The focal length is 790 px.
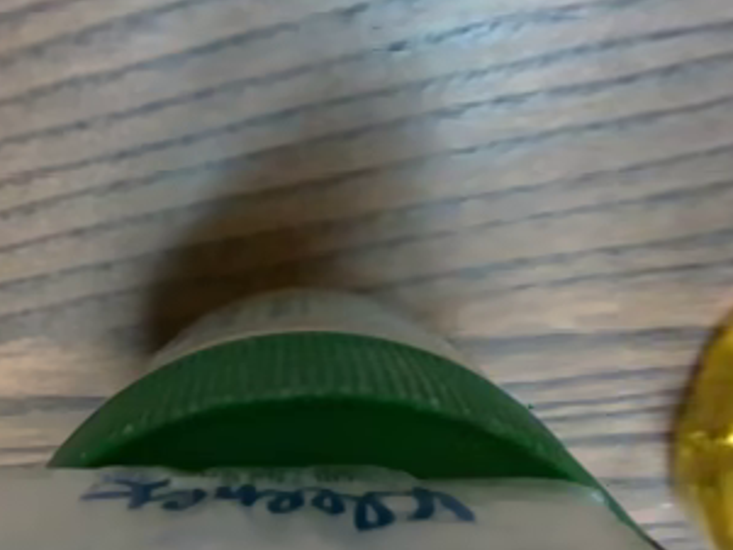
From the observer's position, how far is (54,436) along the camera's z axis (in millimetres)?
160

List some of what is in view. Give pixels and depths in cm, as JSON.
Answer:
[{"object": "green lid", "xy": [295, 405], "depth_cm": 7.3}]

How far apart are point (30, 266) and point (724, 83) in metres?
0.138

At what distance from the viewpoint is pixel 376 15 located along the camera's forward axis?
149mm

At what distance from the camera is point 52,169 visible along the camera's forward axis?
5.97 inches

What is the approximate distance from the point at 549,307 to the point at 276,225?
5.6 cm

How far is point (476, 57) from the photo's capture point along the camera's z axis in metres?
0.151

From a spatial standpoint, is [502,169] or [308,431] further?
[502,169]

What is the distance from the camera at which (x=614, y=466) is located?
0.164 m

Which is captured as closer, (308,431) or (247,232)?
(308,431)

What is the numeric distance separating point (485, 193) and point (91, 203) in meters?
0.077

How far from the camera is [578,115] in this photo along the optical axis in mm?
153

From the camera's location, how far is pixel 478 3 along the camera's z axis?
0.149m

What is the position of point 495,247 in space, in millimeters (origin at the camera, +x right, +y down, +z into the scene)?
(25, -5, 156)

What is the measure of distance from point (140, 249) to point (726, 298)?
11.5 centimetres

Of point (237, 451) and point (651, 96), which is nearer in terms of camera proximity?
point (237, 451)

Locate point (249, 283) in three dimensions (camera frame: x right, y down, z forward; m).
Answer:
(-0.023, 0.002, 0.156)

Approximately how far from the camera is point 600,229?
0.156 m
